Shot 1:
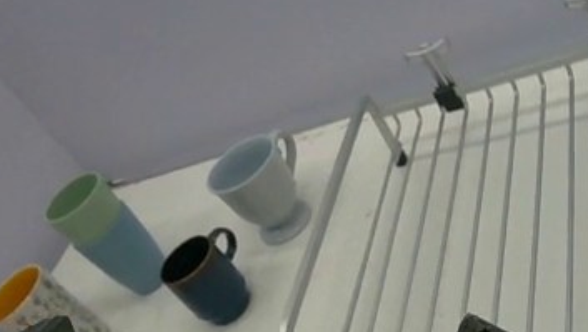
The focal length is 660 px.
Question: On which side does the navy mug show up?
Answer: Left.

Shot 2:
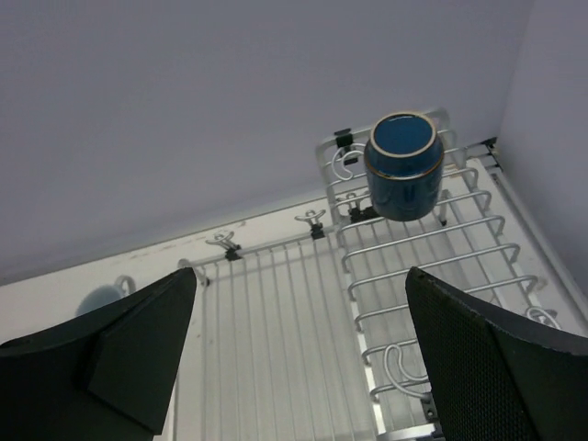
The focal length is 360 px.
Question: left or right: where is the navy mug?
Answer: Right.

